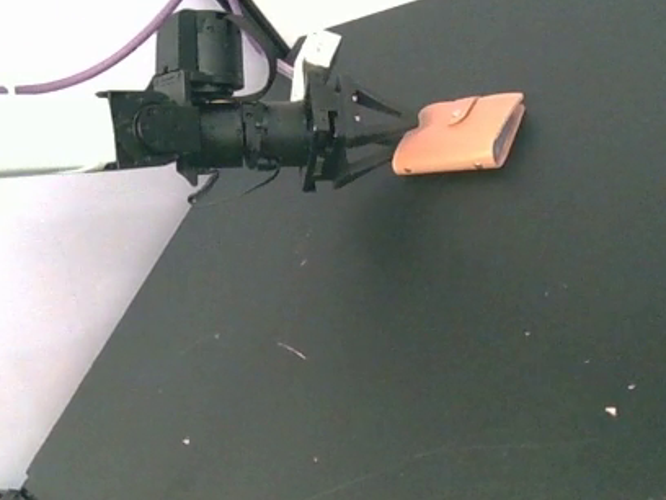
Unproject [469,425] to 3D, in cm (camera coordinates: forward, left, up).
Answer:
(40.9, -8.9, -11.4)

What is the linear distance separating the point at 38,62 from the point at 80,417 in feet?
1.391

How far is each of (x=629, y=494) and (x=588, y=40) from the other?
15.85 inches

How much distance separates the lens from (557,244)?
0.458m

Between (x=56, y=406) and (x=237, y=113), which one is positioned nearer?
(x=237, y=113)

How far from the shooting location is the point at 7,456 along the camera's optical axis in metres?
0.752

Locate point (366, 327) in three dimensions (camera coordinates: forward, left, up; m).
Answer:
(0.519, -0.027, -0.064)

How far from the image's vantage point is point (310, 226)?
656 millimetres

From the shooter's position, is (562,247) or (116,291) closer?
(562,247)

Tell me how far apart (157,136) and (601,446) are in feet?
1.222

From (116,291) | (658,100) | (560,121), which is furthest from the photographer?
(116,291)

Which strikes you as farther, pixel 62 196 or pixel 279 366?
pixel 62 196

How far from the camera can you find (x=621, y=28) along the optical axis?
0.562 metres

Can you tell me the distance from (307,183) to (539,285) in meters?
0.239

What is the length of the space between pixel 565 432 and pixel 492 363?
7.2 cm

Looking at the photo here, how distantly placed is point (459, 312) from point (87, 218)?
0.544 metres

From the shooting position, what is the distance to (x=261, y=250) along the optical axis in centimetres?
68.1

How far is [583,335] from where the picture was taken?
1.321ft

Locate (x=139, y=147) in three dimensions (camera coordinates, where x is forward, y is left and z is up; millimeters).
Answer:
(486, 146, 76)

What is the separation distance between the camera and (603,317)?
40.2 centimetres

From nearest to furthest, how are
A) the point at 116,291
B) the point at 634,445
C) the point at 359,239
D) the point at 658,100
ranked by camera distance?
the point at 634,445 < the point at 658,100 < the point at 359,239 < the point at 116,291

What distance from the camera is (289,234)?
0.671 metres

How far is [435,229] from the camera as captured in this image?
1.781 ft
